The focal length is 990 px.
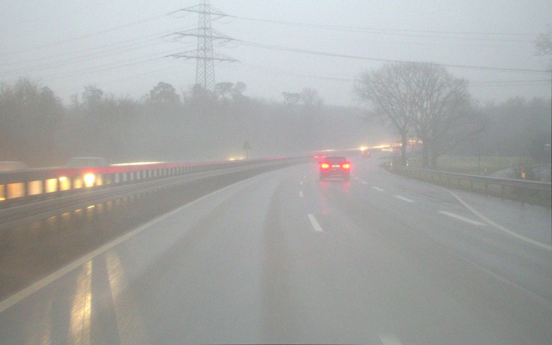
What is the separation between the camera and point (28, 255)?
13.9m

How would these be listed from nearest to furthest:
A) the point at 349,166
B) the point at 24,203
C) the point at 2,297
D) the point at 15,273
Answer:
the point at 2,297
the point at 15,273
the point at 24,203
the point at 349,166

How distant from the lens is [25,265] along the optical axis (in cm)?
1282

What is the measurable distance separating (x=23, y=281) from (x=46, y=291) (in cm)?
46

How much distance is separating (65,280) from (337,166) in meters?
49.7

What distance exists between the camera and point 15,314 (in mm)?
9488

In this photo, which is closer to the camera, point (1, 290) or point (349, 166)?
point (1, 290)

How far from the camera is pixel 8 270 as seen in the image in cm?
1247

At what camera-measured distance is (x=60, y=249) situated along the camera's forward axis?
15270 millimetres

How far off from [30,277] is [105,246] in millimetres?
3869

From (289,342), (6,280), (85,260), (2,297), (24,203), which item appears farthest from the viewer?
(24,203)

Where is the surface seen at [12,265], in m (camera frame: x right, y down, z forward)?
(-3.51, 1.29, 13.24)

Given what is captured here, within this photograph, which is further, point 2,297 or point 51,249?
point 51,249

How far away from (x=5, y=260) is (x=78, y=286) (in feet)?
8.59

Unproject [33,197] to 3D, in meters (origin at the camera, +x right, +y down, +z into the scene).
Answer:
(-4.19, 0.49, 17.11)

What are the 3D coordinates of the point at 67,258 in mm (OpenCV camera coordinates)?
(-2986, 1286, 14222)

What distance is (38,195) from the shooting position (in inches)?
665

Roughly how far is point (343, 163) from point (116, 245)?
4535 cm

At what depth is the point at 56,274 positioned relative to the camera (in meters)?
12.3

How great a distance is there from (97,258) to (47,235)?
11.4 ft

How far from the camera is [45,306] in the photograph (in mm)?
10201

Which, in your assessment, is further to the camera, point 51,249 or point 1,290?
point 51,249

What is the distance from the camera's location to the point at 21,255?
13.9 meters
